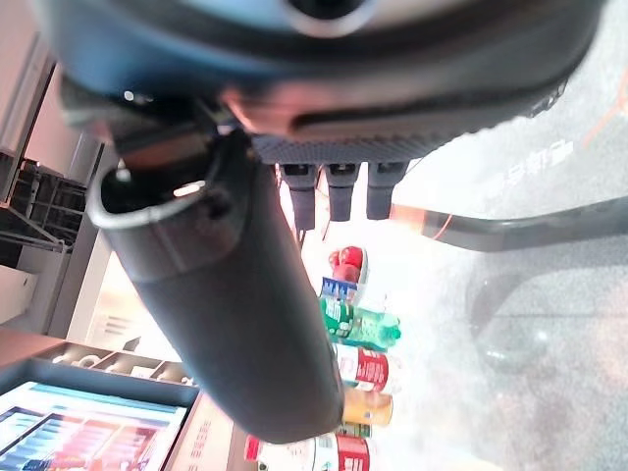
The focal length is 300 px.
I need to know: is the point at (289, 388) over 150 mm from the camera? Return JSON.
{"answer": false}

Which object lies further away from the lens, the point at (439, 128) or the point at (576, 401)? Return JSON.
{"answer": "point at (576, 401)"}

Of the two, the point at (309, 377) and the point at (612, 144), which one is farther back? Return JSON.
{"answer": "point at (612, 144)"}

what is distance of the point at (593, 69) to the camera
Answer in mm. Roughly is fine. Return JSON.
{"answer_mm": 285}

